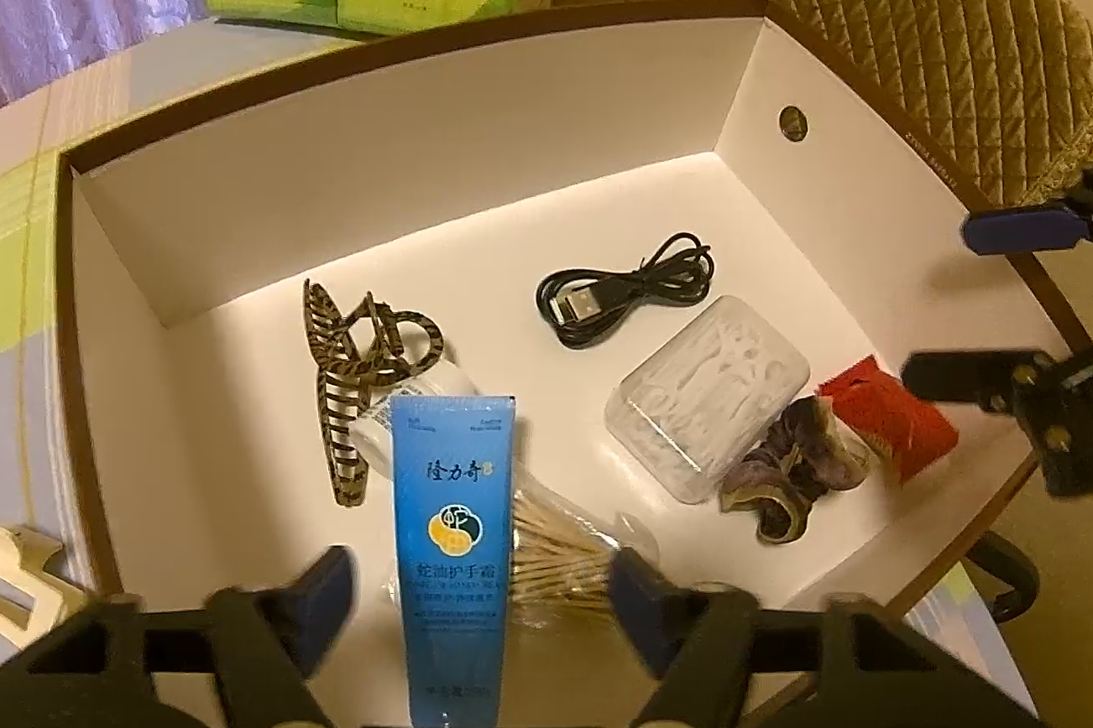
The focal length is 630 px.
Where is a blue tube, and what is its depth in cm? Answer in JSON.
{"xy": [450, 443], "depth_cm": 22.5}
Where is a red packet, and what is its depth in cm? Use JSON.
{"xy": [907, 431], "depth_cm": 24.0}
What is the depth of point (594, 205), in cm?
32.4
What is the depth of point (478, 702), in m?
0.189
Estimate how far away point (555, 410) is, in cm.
26.9
